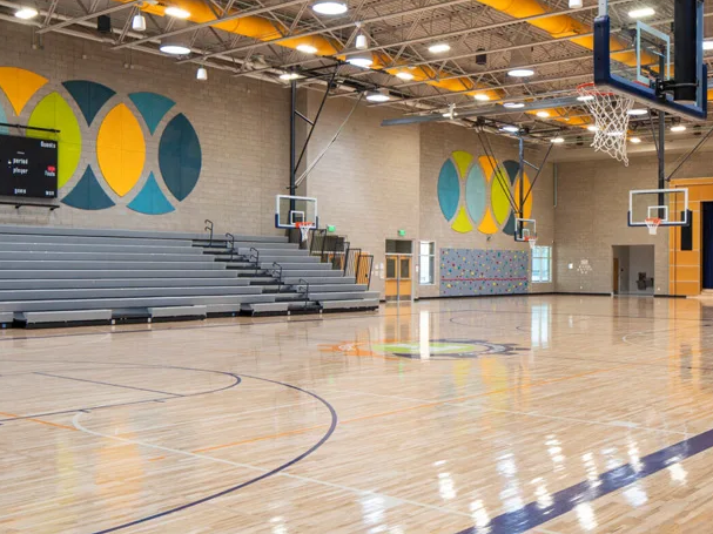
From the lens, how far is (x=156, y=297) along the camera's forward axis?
1949cm

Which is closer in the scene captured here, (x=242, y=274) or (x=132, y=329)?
(x=132, y=329)

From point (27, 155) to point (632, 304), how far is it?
746 inches

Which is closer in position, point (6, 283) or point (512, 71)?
point (6, 283)

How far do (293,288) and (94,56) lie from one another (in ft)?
24.5

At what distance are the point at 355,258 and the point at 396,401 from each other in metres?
19.2

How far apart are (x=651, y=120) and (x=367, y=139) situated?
10.8 meters

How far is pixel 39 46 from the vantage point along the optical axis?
20.2 m

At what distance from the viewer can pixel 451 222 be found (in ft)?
105

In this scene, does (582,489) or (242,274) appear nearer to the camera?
(582,489)

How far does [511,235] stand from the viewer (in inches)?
1399

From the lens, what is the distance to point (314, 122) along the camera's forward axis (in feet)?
83.4

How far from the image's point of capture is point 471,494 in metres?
4.93

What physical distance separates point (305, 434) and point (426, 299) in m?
24.3

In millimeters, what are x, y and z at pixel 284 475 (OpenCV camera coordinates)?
(-435, 1289, 5433)

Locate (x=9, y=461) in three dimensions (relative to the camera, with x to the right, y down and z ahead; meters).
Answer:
(-2.25, 1.27, 5.88)

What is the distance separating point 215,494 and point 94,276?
49.1 feet

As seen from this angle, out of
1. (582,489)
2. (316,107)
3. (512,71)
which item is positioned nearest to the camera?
(582,489)

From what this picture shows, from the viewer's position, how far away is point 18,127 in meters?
19.9

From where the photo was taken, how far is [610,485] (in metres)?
5.09

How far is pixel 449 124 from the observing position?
105 feet

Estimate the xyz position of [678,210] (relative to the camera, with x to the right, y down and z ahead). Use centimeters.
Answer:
(1296, -226, 3372)

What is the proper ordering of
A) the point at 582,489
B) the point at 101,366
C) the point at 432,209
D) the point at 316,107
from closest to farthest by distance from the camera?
1. the point at 582,489
2. the point at 101,366
3. the point at 316,107
4. the point at 432,209
